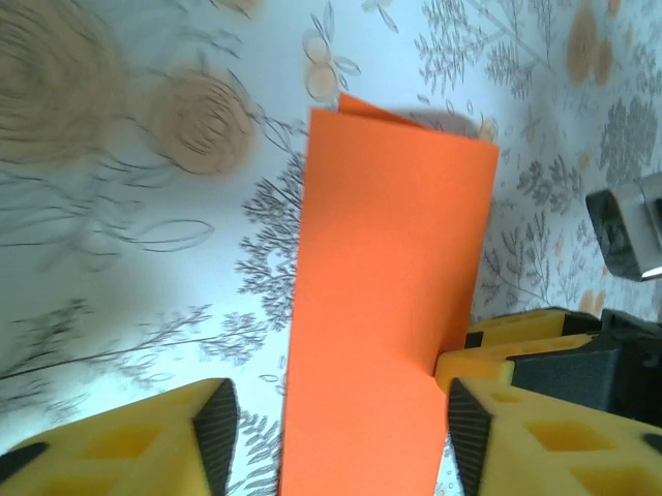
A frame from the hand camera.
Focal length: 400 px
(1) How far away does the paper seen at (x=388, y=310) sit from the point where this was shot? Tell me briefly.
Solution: Roughly 6.5 in from the viewpoint.
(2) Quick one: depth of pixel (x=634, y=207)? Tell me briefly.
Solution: Estimated at 6.2 in.
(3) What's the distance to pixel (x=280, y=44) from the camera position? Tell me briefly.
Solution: The camera is 4.6 in from pixel (x=280, y=44).
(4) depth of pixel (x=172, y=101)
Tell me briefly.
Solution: Depth: 4.0 in.
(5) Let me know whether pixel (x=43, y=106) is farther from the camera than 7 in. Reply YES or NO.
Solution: NO
